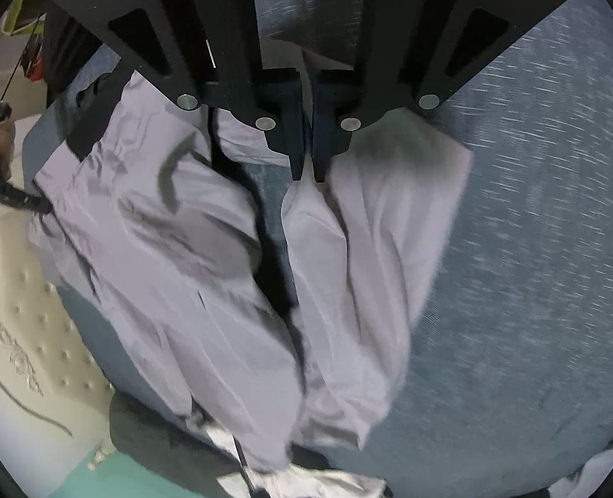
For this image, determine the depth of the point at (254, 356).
0.197 metres
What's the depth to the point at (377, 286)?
0.151 metres
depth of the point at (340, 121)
0.072 metres
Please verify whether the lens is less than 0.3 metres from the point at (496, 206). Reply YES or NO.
YES
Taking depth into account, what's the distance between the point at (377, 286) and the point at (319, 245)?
0.046 metres
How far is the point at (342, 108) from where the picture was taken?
0.070 metres
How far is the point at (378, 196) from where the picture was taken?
0.138 metres
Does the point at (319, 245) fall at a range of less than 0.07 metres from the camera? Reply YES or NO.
NO
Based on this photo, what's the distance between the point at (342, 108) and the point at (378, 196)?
0.076 metres
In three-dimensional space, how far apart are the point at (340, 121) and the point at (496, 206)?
0.120 metres
